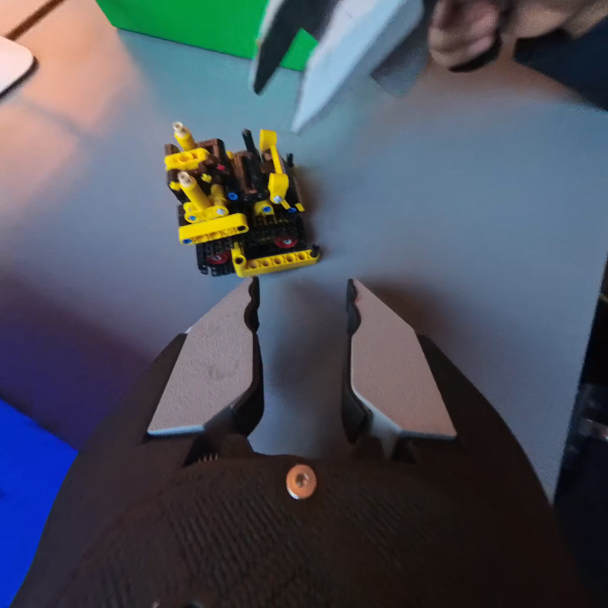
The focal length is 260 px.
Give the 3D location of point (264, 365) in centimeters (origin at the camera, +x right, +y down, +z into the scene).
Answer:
(-2.4, 3.8, 15.9)

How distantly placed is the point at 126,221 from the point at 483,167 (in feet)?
0.903

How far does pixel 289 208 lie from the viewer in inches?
6.11

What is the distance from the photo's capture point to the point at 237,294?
11.5cm

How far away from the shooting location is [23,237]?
0.198 meters

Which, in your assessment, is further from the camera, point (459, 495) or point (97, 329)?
point (97, 329)

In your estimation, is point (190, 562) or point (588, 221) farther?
point (588, 221)

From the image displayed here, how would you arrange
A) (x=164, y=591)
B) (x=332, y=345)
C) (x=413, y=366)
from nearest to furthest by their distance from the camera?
(x=164, y=591) < (x=413, y=366) < (x=332, y=345)

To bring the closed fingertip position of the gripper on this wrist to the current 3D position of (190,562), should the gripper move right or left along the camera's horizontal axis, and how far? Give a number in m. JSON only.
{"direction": "left", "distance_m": 0.018}

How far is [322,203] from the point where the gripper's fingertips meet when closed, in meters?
0.074

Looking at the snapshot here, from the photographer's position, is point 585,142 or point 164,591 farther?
point 585,142

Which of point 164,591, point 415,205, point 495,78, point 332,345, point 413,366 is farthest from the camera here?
point 495,78

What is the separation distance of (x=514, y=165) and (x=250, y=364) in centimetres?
24.0

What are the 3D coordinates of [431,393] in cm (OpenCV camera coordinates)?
(3.6, 2.5, 7.1)

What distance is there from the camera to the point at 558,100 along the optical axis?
0.680 ft

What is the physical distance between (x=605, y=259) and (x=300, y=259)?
19.7cm

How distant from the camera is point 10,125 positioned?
237mm

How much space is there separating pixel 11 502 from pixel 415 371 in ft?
0.501

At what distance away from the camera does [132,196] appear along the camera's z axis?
204mm

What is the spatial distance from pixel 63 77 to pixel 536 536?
44.0 cm

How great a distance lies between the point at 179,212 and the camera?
14.8 cm

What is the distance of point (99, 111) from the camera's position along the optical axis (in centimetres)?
23.6

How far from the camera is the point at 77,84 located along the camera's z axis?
9.82 inches

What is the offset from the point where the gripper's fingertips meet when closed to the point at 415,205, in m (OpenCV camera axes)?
(0.082, -0.057, 0.034)

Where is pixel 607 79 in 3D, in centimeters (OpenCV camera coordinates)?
(22.3, -16.5, 18.7)

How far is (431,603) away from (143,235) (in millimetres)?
229

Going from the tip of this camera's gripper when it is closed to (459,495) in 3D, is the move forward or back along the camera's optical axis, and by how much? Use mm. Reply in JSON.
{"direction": "back", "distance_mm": 101}
